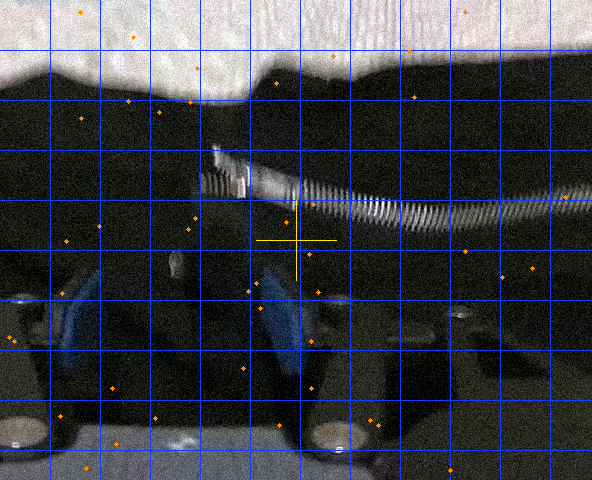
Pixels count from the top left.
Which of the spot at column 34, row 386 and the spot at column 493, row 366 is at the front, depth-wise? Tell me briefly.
The spot at column 34, row 386.
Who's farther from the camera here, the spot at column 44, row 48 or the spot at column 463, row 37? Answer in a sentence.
My answer is the spot at column 44, row 48.
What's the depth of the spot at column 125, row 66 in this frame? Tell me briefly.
Roughly 13.2 inches from the viewpoint.
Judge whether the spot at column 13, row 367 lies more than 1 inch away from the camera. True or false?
True.
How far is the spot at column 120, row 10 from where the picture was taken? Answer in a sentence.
The depth is 16.3 inches.
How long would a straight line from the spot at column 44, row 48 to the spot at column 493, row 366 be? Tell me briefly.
About 16.3 inches.
